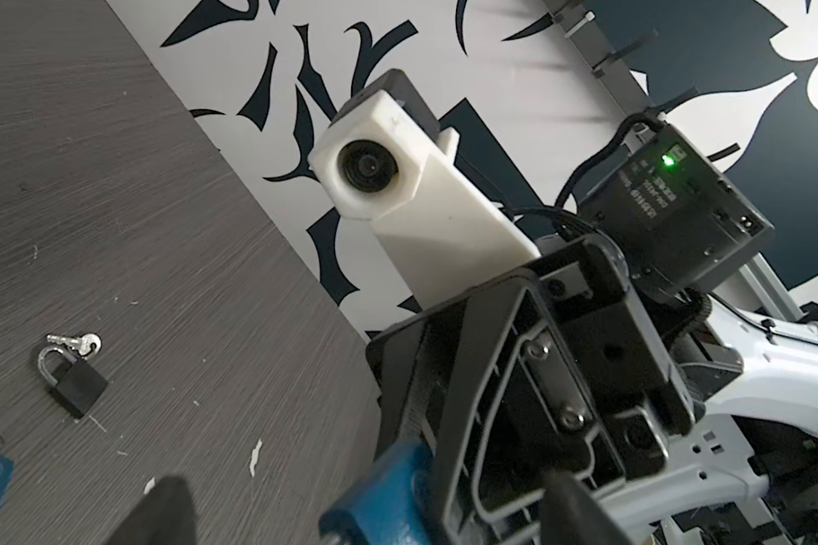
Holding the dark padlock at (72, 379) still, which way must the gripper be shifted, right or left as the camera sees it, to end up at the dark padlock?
Left.
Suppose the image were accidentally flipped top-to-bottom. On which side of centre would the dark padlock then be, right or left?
Left.
